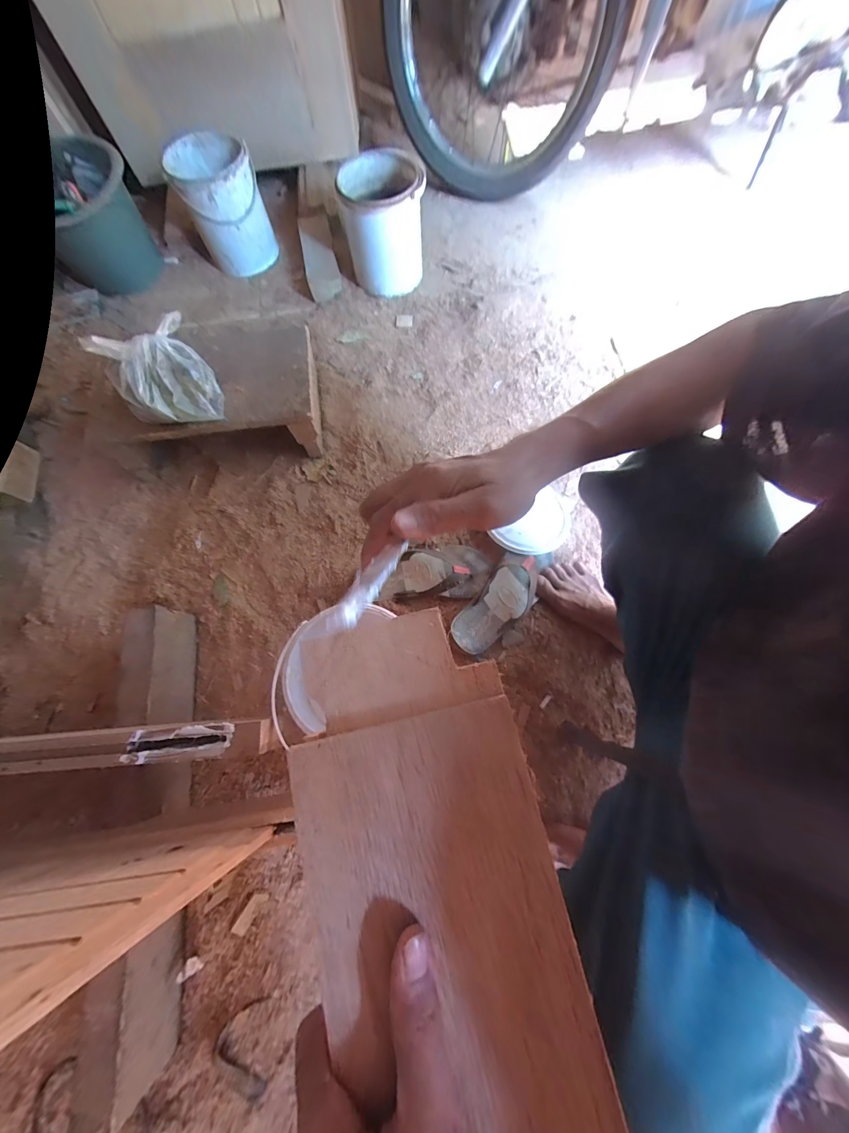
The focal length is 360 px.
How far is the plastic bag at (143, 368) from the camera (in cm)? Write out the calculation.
Opposite edges: (80, 339), (223, 418)
True size ~ 27.0 cm
Apparent size = sqrt((223 - 80)**2 + (418 - 339)**2) = 163 px
Distance = focal length * true size / apparent size = 360 * 27.0 / 163 = 59.6 cm
